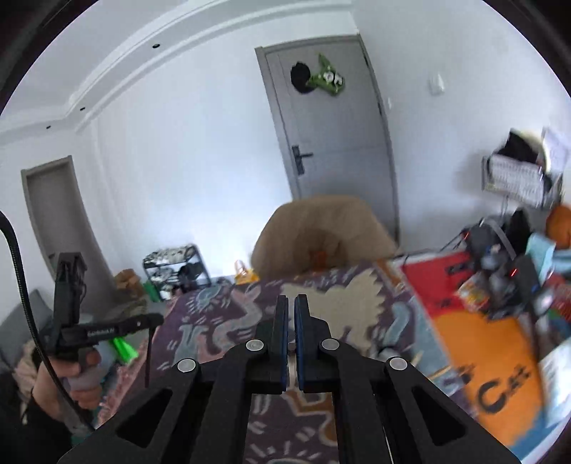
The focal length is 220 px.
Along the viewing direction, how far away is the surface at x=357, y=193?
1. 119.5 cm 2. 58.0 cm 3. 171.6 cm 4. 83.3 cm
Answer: 3
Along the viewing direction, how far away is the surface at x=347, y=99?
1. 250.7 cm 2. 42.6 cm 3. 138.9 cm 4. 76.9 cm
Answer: 3
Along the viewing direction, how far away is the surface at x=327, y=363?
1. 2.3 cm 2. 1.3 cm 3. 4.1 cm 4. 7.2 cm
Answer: 4
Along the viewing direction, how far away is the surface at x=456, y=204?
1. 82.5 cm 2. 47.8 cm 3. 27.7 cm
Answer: 1
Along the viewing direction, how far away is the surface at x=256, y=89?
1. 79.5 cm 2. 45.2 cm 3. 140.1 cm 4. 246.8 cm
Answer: 3
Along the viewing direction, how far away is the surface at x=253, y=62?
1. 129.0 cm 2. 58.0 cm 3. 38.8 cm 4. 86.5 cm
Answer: 1
